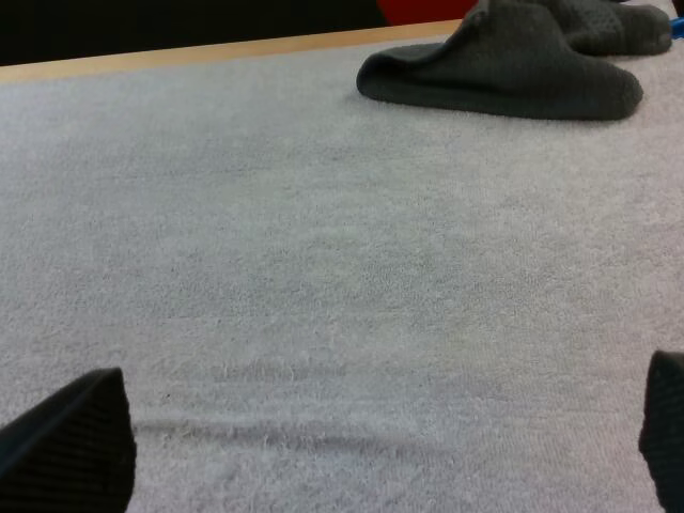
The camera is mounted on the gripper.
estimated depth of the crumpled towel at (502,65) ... 0.53 m
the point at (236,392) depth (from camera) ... 0.40 m
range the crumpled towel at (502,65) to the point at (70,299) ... 0.38 m
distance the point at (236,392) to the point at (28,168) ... 0.37 m
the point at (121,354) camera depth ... 0.44 m
